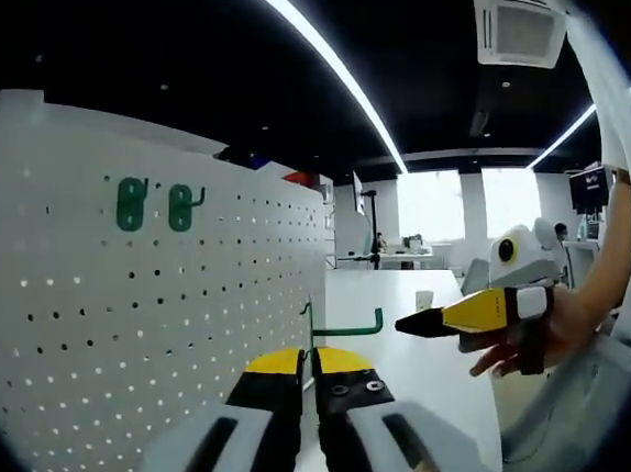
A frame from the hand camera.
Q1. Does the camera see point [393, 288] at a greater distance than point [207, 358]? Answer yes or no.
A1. Yes.

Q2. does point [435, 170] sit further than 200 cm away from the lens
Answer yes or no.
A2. Yes.

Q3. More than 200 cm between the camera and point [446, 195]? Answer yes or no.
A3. Yes.

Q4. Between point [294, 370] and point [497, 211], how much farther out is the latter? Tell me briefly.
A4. 420 cm more distance.

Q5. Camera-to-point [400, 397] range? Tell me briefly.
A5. 32 cm from the camera.

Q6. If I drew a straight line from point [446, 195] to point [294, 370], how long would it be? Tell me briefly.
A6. roughly 578 cm

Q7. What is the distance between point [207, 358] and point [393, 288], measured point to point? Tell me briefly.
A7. 117 cm or so.

